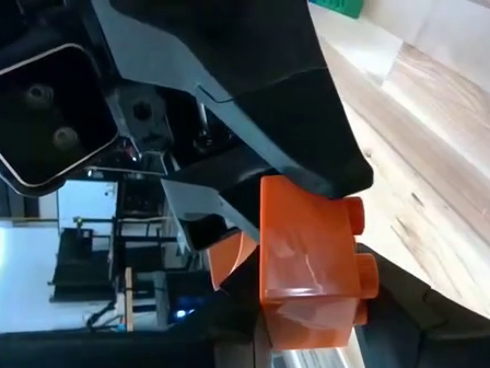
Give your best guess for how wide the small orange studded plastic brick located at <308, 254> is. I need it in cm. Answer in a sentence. The span of the small orange studded plastic brick located at <308, 254> from edge to edge is 2.5cm.
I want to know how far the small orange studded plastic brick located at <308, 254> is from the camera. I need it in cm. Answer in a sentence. The small orange studded plastic brick located at <308, 254> is at a depth of 7.8cm.
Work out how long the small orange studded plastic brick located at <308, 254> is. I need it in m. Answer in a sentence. Based on the photo, the length of the small orange studded plastic brick located at <308, 254> is estimated at 0.039m.
